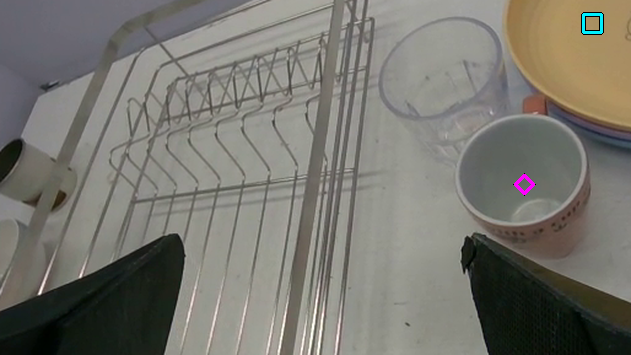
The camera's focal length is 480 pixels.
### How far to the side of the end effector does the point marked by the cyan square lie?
193 mm right

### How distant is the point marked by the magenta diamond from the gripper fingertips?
about 209 mm

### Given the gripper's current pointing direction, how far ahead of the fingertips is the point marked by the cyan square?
about 224 mm

